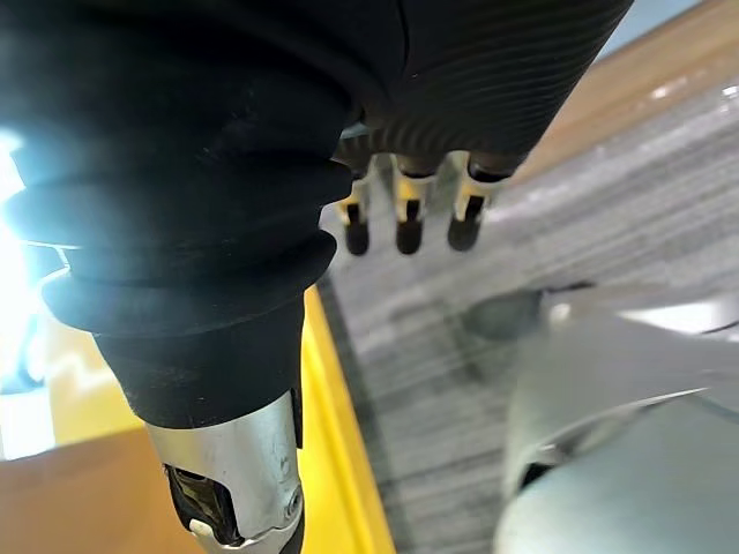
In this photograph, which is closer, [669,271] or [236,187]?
[236,187]

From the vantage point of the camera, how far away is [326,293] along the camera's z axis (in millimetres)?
641

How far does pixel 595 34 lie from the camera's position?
0.063m

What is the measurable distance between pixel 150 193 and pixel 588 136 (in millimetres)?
612

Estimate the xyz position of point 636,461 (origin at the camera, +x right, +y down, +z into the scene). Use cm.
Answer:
(12.0, 7.4, 15.0)

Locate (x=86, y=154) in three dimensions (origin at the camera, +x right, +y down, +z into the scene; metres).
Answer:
(-0.036, -0.018, 0.045)

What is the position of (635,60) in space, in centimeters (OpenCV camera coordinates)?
(30.8, -25.9, 38.3)

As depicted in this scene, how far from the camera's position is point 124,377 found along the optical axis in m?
0.066

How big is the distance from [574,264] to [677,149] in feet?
0.660

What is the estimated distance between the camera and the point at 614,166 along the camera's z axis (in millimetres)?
493

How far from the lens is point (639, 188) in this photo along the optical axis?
1.583ft

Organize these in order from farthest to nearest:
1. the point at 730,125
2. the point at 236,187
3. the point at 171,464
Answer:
the point at 730,125 > the point at 171,464 > the point at 236,187

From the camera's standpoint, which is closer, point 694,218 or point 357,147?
point 357,147

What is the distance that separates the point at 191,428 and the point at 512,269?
53.9 cm

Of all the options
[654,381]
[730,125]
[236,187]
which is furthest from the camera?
[730,125]

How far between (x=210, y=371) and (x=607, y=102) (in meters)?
0.577

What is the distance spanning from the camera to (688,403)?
165 mm

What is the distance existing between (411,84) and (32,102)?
0.200ft

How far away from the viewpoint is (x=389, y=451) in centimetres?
58.6

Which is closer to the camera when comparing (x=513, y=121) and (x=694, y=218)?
(x=513, y=121)

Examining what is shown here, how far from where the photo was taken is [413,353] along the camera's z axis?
0.581 m

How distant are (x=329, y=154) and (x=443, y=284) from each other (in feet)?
1.714

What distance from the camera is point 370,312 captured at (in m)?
0.611
